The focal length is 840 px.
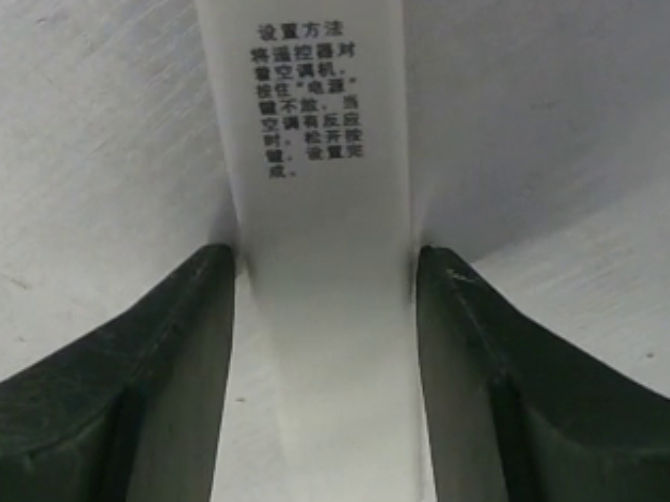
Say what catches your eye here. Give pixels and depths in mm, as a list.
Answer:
- white battery cover (304, 54): 120 mm

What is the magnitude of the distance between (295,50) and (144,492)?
0.07m

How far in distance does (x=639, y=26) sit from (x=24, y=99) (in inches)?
3.62

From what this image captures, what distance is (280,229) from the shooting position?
0.14 meters

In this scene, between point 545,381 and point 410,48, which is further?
point 410,48

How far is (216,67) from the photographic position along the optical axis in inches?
4.81

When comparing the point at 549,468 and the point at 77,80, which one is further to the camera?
the point at 77,80

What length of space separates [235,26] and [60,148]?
3.6 centimetres

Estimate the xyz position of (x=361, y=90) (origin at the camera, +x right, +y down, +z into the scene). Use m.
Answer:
(0.004, -0.024, 0.124)

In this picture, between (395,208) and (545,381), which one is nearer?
(545,381)

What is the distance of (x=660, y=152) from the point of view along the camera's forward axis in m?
0.13

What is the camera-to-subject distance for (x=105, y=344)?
0.316ft

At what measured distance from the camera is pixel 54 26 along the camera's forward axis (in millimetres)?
118

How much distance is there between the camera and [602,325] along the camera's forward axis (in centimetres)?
16.0

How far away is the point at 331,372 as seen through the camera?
165 mm

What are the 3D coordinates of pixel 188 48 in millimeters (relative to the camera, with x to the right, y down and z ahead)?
(-21, -30, 120)

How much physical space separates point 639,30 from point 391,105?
38mm

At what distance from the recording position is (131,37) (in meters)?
0.12
